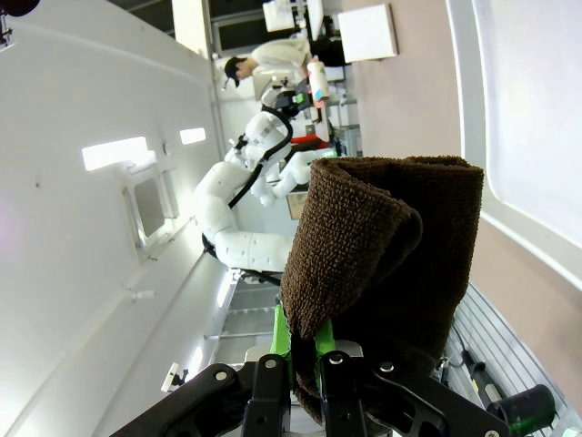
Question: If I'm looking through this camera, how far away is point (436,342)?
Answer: The depth is 0.4 ft.

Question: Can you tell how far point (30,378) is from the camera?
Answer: Looks like 4.2 ft.

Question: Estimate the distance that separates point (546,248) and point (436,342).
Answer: ~0.5 ft

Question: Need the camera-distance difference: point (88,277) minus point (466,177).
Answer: Point (88,277) is 6.3 ft farther back.

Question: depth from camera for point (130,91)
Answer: I'd estimate 9.2 ft.

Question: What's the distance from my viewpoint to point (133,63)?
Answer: Depth: 9.4 ft.

